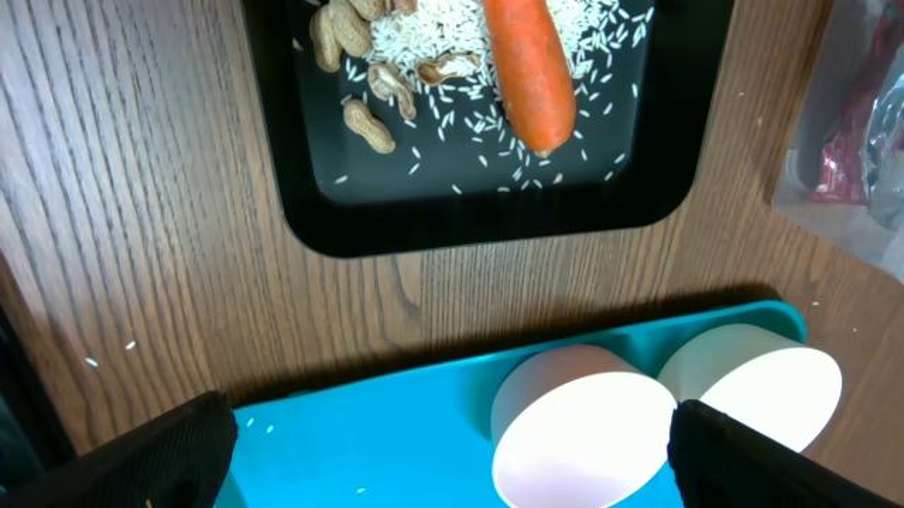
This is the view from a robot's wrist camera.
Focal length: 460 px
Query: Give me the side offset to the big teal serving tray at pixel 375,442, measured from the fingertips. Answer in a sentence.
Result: Measured left/right from the fingertips, the big teal serving tray at pixel 375,442 sits 5.1 centimeters to the left.
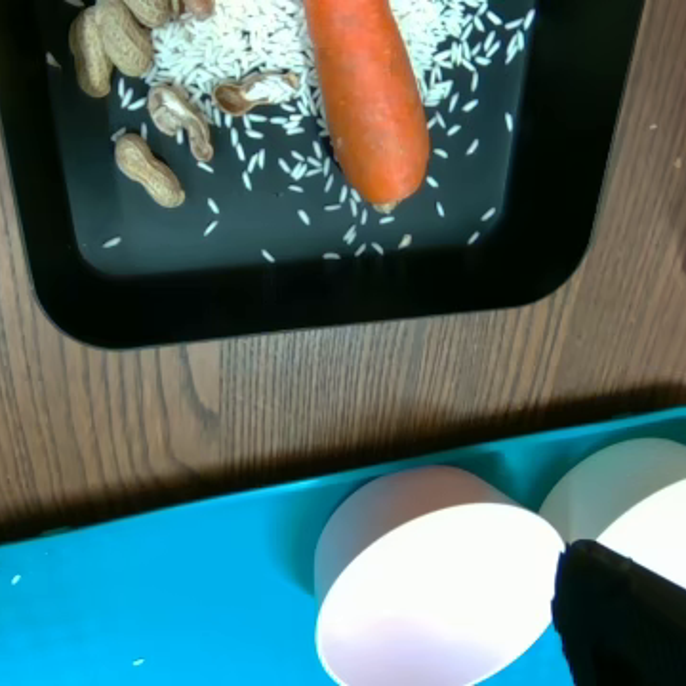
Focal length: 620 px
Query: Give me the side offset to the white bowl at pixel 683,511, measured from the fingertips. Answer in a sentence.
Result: Measured left/right from the fingertips, the white bowl at pixel 683,511 sits 19.2 centimeters to the right.
